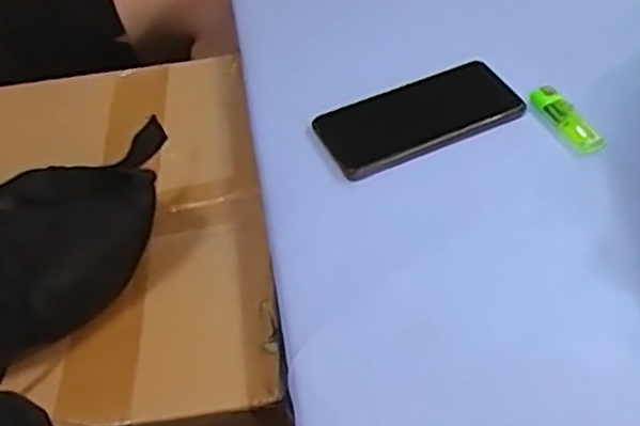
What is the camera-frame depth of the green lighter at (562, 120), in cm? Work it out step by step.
Edge pixels: (536, 88), (594, 152)
Actual size parallel to the image plane ≈ 7.1 cm
Size in the image = √((594 - 536)² + (152 - 88)²) = 86 px
Focal length ≈ 680 px
Distance = focal length · actual size / size in the image = 680 · 7.1 / 86 = 56.1 cm
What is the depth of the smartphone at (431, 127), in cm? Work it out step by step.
Edge pixels: (328, 151), (504, 82)
Actual size parallel to the image plane ≈ 16.0 cm
Size in the image = √((504 - 328)² + (151 - 82)²) = 189 px
Distance = focal length · actual size / size in the image = 680 · 16.0 / 189 = 57.6 cm
